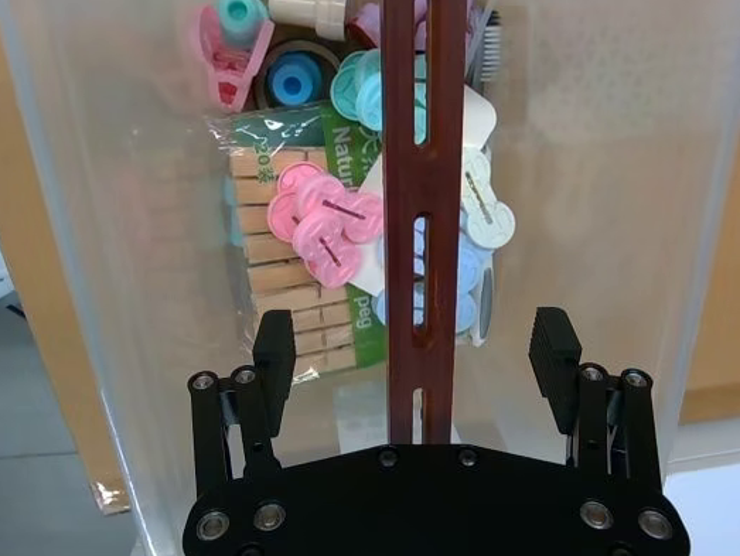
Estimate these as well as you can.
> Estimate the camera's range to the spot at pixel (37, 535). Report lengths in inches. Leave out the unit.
40.2
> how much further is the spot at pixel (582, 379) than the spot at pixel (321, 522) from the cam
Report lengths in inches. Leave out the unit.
1.7
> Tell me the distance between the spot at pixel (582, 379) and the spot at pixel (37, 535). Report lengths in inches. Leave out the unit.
46.5
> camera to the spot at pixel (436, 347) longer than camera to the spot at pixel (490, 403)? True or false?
false
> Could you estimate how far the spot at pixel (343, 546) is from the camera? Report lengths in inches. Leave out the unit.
4.1
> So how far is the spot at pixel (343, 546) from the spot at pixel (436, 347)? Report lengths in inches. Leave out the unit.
2.8
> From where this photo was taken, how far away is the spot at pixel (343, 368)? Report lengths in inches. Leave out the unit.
12.6
